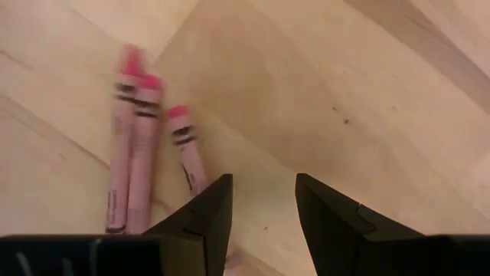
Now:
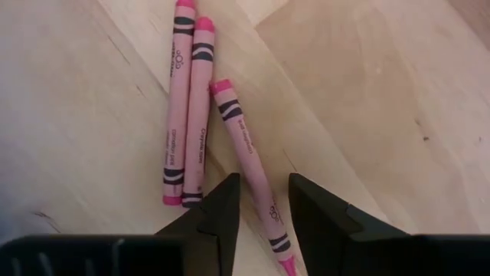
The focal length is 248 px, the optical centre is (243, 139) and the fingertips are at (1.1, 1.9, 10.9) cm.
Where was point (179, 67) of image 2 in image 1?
[119, 134]
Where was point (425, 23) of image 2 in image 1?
[316, 18]
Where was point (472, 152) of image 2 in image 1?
[390, 120]
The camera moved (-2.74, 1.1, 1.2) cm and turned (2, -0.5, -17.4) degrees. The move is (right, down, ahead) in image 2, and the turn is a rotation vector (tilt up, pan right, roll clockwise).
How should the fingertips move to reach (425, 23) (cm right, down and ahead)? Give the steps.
Same point in image 1: (316, 18)
Lens distortion: small
Without the rotation = (316, 18) rotated by (-2, 0.5, 17.4) degrees = (348, 55)
Shift in x = 348 - 425 = -77 px
Pixels from centre = 348 - 243 = 105 px
Depth = (focal length * move right - pixels from centre * move ahead) / shift = (248 * (-2.74) - 105 * 1.2) / (-77) = (-679.52 - 126) / (-77) = -805.52 / (-77) = 10.5 cm
Right of the camera = (x - centre x) * depth / focal length = (425 - 243) * 10.5 / 248 = 7.7 cm
Down from the camera = (y - centre y) * depth / focal length = (23 - 139) * 10.5 / 248 = -4.9 cm
From the fingertips = (right, down, depth) - fingertips = (7.7, -4.9, 10.5) - (1.1, 1.9, 10.9) = (6.6, -6.8, -0.4) cm
If I closed now, would that point be between the fingertips? no
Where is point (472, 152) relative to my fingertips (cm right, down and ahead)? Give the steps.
Same point in image 1: (390, 120)
Lens distortion: small
Without the rotation = (390, 120) rotated by (-2, 0.5, 17.4) degrees = (391, 174)
Shift in x = 391 - 472 = -81 px
Pixels from centre = 391 - 243 = 148 px
Depth = (focal length * move right - pixels from centre * move ahead) / shift = (248 * (-2.74) - 148 * 1.2) / (-81) = (-679.52 - 177.6) / (-81) = -857.12 / (-81) = 10.6 cm
Right of the camera = (x - centre x) * depth / focal length = (472 - 243) * 10.6 / 248 = 9.8 cm
Down from the camera = (y - centre y) * depth / focal length = (152 - 139) * 10.6 / 248 = 0.6 cm
From the fingertips = (right, down, depth) - fingertips = (9.8, 0.6, 10.6) - (1.1, 1.9, 10.9) = (8.7, -1.3, -0.3) cm
If I closed now, would that point be between the fingertips? no
